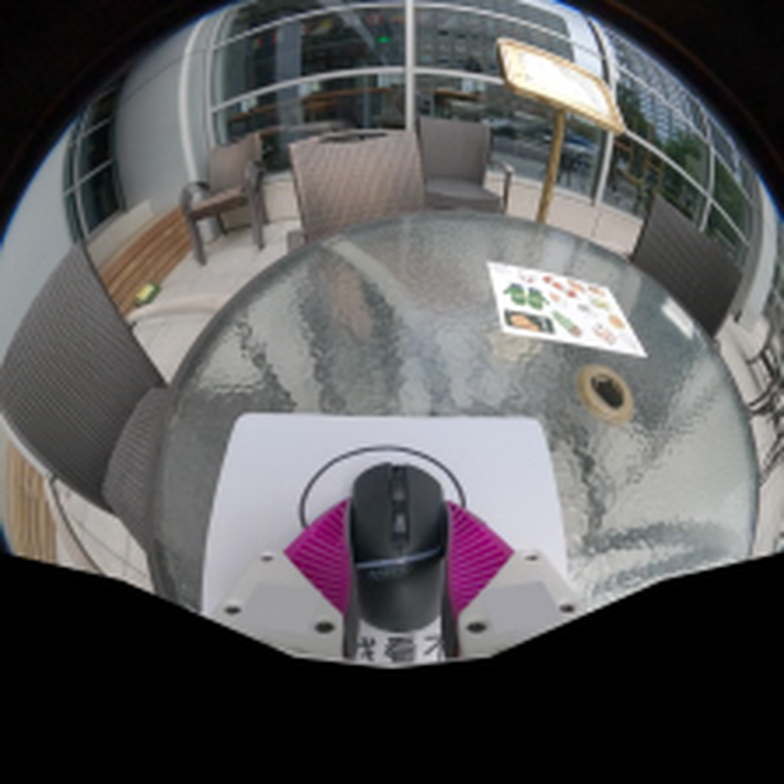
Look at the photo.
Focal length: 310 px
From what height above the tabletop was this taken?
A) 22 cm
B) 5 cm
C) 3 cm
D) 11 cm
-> A) 22 cm
